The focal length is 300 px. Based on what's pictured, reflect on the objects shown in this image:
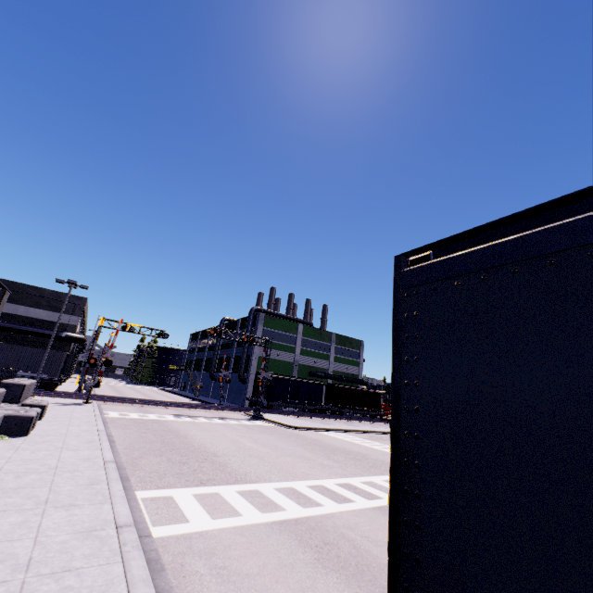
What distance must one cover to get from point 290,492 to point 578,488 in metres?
11.0

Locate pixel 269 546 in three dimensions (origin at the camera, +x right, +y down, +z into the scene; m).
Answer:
(-0.59, 5.42, 6.44)

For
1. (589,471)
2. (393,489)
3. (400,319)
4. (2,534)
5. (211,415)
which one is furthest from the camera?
(211,415)

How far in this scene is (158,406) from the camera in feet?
101

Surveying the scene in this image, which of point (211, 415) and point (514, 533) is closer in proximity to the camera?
point (514, 533)

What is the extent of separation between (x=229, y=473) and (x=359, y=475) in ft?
19.5

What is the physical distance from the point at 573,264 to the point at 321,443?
22967 mm

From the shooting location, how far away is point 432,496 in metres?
1.27

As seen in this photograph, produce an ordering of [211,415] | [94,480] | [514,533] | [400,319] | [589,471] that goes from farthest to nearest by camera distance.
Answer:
[211,415] → [94,480] → [400,319] → [514,533] → [589,471]

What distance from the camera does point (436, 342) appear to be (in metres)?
1.44

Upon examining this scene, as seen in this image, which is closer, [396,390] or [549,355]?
[549,355]

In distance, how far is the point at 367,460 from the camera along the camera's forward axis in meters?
17.3

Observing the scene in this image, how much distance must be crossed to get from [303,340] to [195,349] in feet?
110

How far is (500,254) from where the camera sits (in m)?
1.30

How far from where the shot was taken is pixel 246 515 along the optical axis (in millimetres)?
7820

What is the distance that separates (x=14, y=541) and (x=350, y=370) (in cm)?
5705

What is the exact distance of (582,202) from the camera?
1151mm

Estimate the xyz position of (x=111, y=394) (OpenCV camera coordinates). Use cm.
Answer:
(-2581, 1365, 4141)

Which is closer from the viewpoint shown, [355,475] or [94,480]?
[94,480]

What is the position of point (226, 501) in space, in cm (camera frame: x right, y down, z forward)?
(-203, 594, 859)

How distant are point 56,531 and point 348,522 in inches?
267

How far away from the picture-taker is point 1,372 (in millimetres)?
14648

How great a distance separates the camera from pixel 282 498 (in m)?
9.36
